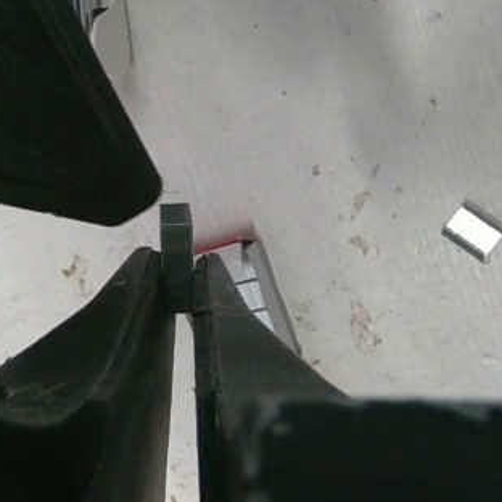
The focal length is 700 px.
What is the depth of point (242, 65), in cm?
27.0
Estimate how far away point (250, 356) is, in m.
0.088
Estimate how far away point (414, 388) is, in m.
0.273
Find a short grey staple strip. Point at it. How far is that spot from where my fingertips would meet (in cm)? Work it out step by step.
Where the fingertips would meet: pixel (181, 264), depth ≈ 14.9 cm
Short grey staple strip: pixel (176, 230), depth ≈ 13.1 cm
Forward = object depth - fingertip depth = 13.1 - 14.9 = -1.8 cm
Right of the fingertips ≈ 0.0 cm
Down from the fingertips ≈ -0.8 cm
Total distance = sqrt(forward^2 + right^2 + down^2) = sqrt((-1.8)^2 + 0.0^2 + (-0.8)^2) = 2.0 cm
